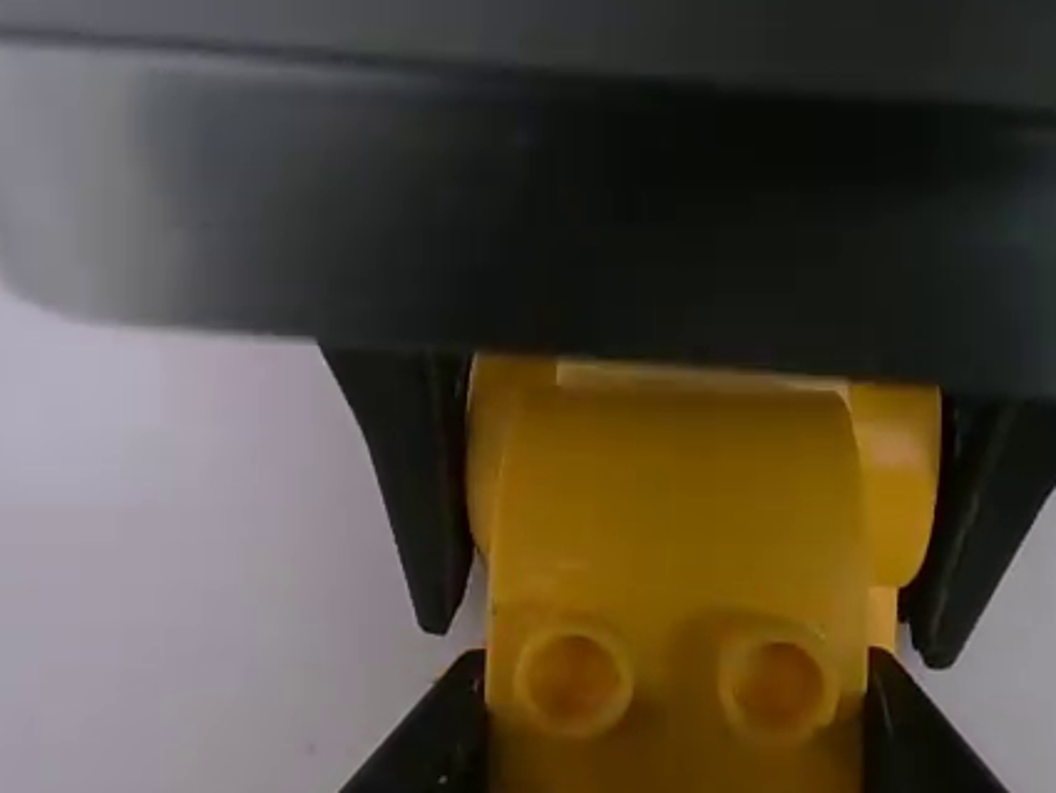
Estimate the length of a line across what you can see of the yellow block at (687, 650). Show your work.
True span ≈ 3.2 cm
Opposite edges: (488, 650), (865, 650)
Span in pixels = 865 - 488 = 377 px
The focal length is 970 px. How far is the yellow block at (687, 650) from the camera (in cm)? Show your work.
Depth = focal length × true span / span in pixels = 970 × 3.2 / 377 = 8.2 cm
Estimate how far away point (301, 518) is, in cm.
14.3
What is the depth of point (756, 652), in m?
0.08
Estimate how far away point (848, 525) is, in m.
0.09
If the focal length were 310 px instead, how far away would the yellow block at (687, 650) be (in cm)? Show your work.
Depth = focal length × true span / span in pixels = 310 × 3.2 / 377 = 2.6 cm
